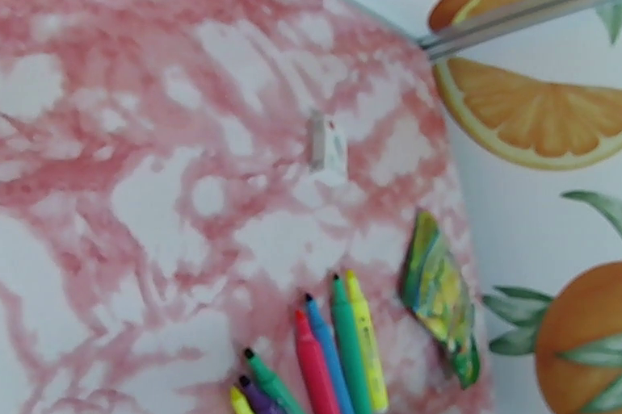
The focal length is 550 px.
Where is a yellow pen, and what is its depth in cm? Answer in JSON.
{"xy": [364, 324], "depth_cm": 43.0}
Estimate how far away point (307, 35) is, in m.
0.48
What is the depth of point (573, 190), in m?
0.67
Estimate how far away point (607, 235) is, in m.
0.64
